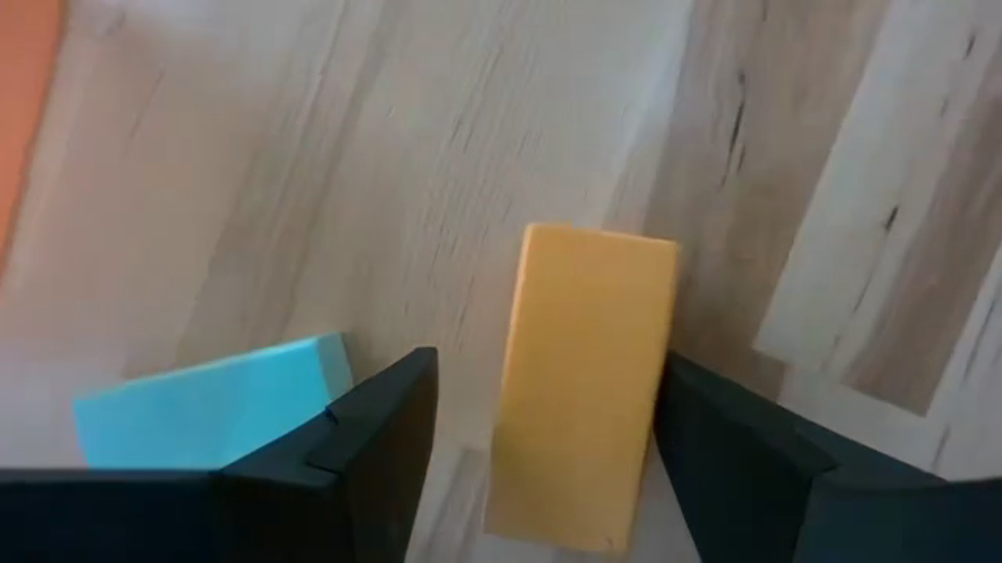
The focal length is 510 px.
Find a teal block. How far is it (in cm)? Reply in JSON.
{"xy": [219, 402], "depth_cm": 11.3}
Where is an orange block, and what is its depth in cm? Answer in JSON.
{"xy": [580, 383], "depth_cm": 9.3}
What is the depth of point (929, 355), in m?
0.116
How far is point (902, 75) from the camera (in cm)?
11.4
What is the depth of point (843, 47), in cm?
11.5
